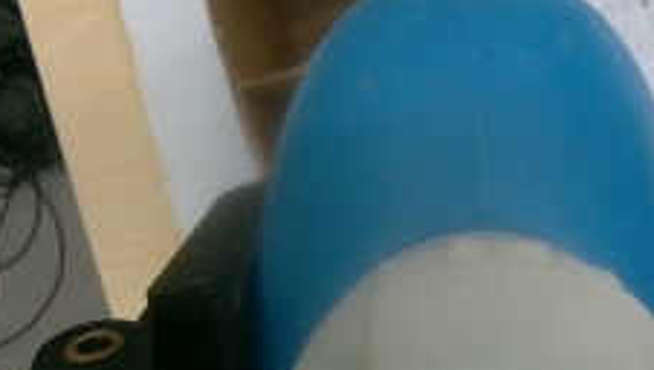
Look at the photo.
**Quick check: how far is the surface at (652, 27) from the surface at (102, 276)?**
460 mm.

**what is distance of the surface at (204, 119) to the camera**
488 mm.

**Estimate how far from the lens the surface at (102, 276) is.**
531 mm.

**Give the depth of the surface at (204, 70) relative to the camera.**
487 mm.

**Tell me which of the surface at (652, 27) and the surface at (44, 203) sits nearer to the lens.**
The surface at (652, 27).

**How far does the surface at (10, 273) lie from the point of view of this shot?**
1312 mm.

